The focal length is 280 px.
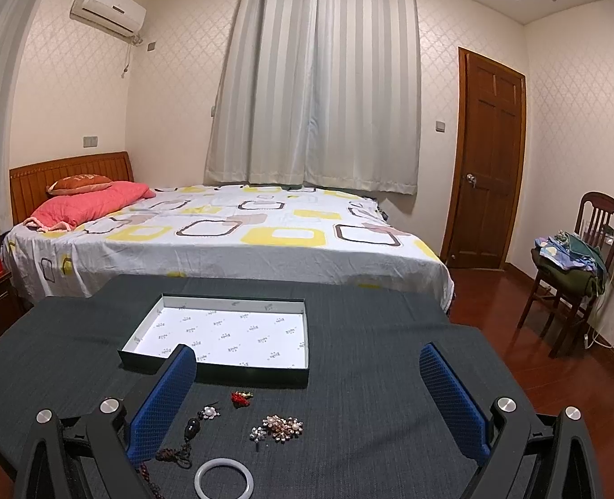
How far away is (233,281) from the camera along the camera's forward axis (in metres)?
0.749

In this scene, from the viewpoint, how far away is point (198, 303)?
56.5cm

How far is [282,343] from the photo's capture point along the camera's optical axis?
485 millimetres

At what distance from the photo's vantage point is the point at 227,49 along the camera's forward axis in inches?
70.93

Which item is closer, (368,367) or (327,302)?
(368,367)

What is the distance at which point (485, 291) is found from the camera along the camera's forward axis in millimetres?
1887

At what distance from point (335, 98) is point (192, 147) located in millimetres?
1228

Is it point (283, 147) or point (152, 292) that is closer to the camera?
point (152, 292)

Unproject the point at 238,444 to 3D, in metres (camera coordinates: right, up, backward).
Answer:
(-0.088, -0.245, -0.278)

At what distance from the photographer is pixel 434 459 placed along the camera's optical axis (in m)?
0.248

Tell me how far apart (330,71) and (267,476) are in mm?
2240

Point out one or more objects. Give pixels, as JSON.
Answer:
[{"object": "white bangle", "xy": [224, 483]}]

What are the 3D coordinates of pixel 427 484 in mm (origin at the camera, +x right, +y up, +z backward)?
(146, -277, -214)

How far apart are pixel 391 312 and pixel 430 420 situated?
1.075ft

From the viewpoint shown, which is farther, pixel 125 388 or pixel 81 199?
pixel 81 199

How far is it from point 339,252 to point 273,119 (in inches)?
61.25

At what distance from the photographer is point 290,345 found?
479mm

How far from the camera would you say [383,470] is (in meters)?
0.243
